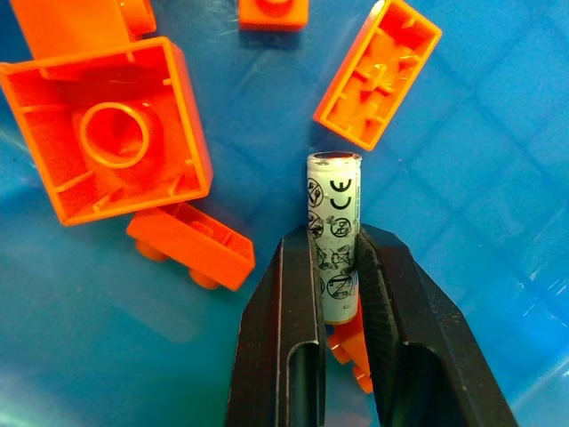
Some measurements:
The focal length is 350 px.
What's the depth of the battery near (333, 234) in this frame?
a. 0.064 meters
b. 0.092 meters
b
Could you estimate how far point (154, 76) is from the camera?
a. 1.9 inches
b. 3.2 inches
b
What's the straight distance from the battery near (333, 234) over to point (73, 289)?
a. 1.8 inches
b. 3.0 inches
b
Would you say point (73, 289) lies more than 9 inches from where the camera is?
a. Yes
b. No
b
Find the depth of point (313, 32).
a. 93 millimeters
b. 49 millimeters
a
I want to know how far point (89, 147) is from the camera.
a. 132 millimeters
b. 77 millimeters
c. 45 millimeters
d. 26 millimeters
b
